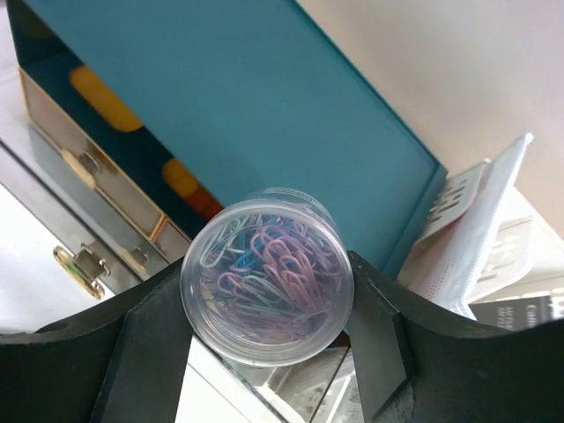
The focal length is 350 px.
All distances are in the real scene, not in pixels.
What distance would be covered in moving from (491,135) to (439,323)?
0.41 metres

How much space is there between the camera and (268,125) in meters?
0.27

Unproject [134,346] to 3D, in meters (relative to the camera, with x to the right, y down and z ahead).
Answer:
(-0.035, 0.031, 0.082)

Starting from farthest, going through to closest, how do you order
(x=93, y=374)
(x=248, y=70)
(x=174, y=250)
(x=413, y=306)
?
(x=174, y=250) → (x=248, y=70) → (x=413, y=306) → (x=93, y=374)

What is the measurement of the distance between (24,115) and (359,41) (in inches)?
16.07

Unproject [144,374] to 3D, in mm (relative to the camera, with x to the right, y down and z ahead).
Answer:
(-35, 41, 88)

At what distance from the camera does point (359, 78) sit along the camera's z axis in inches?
14.00

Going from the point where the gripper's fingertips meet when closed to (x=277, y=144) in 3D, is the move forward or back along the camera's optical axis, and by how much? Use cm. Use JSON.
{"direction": "forward", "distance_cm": 11.9}

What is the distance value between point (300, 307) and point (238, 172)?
13.8 cm

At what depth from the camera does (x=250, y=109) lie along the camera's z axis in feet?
0.88

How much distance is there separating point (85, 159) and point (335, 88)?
232 millimetres

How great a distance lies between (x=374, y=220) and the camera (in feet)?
0.95

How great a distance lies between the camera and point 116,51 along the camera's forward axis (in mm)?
228

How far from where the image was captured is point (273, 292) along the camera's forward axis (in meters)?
0.12

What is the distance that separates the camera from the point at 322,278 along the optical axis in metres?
0.12

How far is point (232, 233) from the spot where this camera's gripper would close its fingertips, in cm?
3.5

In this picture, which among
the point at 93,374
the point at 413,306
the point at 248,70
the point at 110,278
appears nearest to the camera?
the point at 93,374

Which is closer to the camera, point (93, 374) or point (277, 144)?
point (93, 374)

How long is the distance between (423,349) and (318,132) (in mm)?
250

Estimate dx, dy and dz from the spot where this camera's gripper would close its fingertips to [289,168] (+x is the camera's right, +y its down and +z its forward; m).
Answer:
(0.010, -0.053, 0.115)

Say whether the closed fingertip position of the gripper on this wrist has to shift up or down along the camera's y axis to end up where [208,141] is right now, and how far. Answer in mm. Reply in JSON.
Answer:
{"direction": "up", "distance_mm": 69}

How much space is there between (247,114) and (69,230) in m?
0.26

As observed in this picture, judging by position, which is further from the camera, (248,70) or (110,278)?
(248,70)

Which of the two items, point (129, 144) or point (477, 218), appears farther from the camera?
point (129, 144)

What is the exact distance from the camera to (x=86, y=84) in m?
0.29

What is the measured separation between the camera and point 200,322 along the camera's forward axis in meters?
0.12

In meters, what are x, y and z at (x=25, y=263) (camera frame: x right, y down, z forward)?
(-0.264, 0.050, 0.352)
